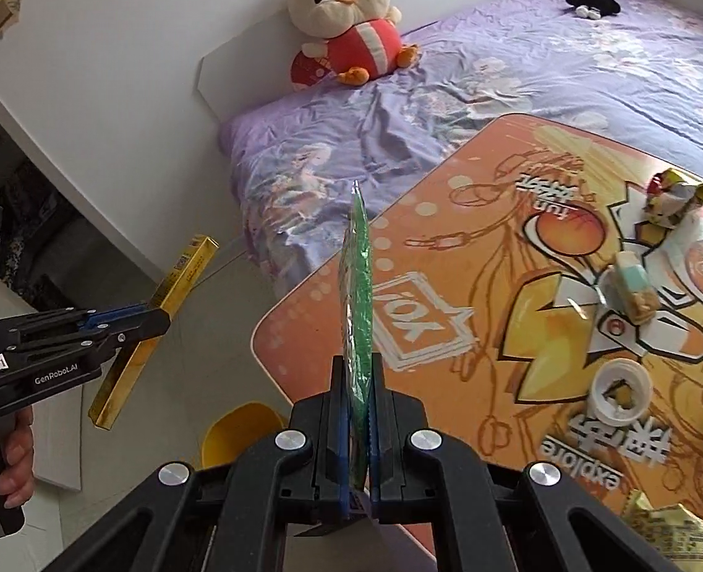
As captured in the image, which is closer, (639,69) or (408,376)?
(408,376)

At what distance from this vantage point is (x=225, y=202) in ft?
4.754

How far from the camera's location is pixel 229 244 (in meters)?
1.584

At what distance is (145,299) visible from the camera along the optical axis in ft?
5.800

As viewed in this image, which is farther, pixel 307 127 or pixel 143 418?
pixel 143 418

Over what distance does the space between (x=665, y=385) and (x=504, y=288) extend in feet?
0.436

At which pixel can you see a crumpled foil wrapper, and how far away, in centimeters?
[672,196], 21.1 centimeters

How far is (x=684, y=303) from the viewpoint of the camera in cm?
18.6

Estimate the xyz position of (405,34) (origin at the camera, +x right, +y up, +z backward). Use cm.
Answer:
(20.1, 96.2, -121.7)

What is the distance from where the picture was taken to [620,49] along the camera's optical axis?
2.594ft

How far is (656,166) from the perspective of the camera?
25.9 cm

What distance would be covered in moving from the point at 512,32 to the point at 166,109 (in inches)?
49.14

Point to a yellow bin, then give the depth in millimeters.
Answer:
(238, 431), 746 millimeters

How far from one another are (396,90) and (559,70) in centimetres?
47.8

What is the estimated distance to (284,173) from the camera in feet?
2.834

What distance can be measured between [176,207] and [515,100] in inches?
49.10

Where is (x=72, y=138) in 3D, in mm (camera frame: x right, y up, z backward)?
(-991, 501, -996)

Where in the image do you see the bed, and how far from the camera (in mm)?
(548, 67), 835 mm

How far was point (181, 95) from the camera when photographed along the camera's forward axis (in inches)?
42.95

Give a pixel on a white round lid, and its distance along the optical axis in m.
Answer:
(619,389), 0.178 m

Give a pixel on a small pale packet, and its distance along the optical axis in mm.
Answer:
[632, 286], 192 mm

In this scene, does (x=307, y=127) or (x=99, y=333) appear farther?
(x=307, y=127)

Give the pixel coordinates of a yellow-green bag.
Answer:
[684,543]
